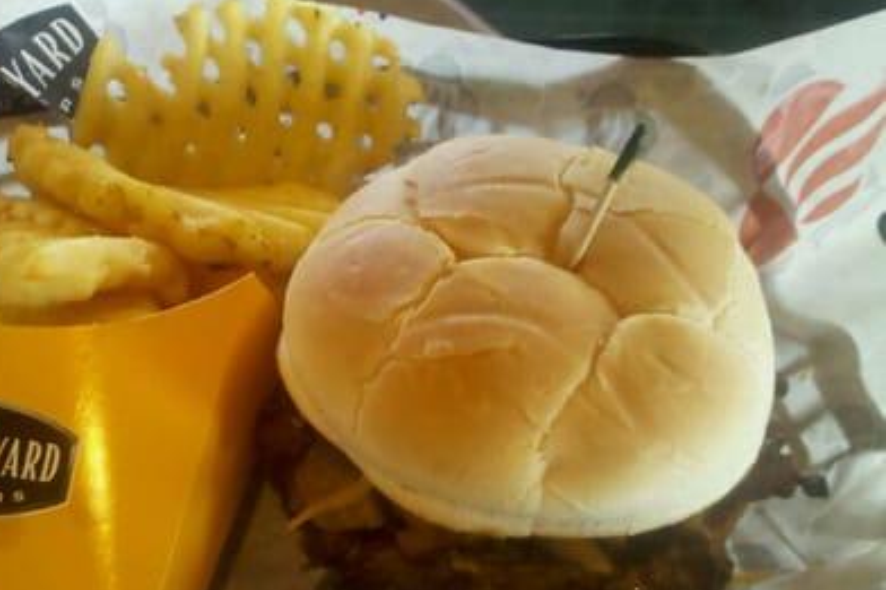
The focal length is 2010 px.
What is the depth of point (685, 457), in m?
0.424
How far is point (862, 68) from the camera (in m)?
0.504
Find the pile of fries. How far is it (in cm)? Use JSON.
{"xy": [190, 168], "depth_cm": 52.7}
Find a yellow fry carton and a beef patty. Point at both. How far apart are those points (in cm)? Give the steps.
Yellow fry carton: at (23, 469), depth ≈ 45.0 cm
Beef patty: at (489, 561), depth ≈ 45.0 cm
Gap in the image plane ≈ 10.6 cm
Depth gap = 45.0 - 45.0 = 0.0 cm
Straight-line distance = √(gap in the image plane² + depth gap²) = √(10.6² + 0.0²) = 10.6 cm
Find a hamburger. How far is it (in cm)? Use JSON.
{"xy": [520, 389], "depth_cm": 42.3}
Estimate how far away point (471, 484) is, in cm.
42.4
